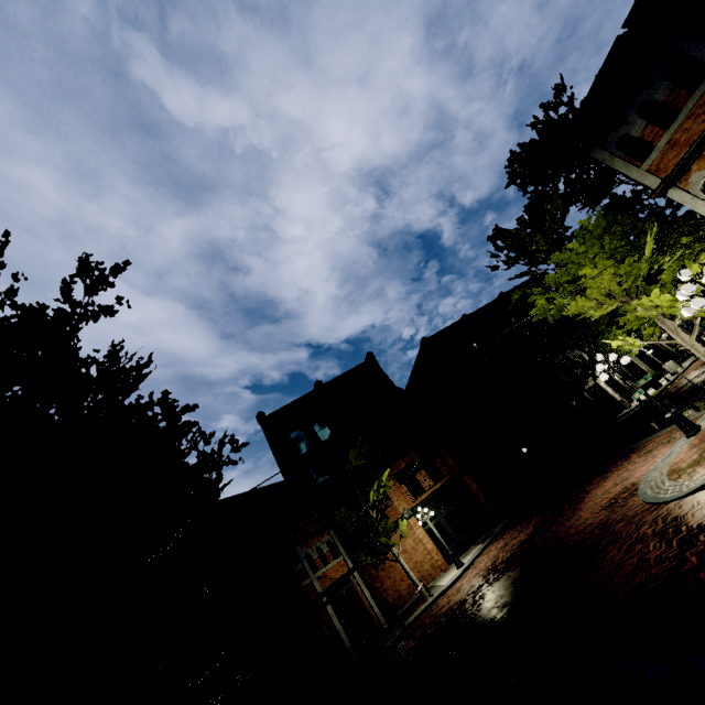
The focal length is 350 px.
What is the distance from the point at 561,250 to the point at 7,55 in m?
122

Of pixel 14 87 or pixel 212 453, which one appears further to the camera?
pixel 14 87

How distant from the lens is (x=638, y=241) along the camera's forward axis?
515 inches

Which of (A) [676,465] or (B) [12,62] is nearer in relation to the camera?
(A) [676,465]

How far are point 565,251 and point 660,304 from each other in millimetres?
3430

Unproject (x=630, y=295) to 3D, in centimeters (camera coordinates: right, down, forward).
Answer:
(1000, -204, 1267)

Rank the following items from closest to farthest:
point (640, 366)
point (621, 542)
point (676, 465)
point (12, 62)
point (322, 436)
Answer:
point (621, 542) → point (676, 465) → point (322, 436) → point (640, 366) → point (12, 62)

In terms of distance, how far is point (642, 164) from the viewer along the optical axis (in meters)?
11.4

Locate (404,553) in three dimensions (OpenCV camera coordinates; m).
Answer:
(3.29, 12.64, 22.16)

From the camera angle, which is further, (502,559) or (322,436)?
(322,436)

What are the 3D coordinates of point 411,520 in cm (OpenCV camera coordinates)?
(385, 1098, 2305)

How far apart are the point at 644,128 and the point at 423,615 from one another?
21.1 m

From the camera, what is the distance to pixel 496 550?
58.8ft

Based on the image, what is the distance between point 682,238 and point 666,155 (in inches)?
398

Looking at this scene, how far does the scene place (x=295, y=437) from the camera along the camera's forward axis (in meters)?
26.2

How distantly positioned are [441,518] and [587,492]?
1046cm

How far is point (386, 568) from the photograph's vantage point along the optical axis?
21641mm

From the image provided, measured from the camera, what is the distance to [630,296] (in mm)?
12688

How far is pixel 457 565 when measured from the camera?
19.4m

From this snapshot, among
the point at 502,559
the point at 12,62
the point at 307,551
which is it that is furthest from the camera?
the point at 12,62

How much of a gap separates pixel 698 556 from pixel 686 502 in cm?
266

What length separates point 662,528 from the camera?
7996 mm

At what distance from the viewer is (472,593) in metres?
14.3
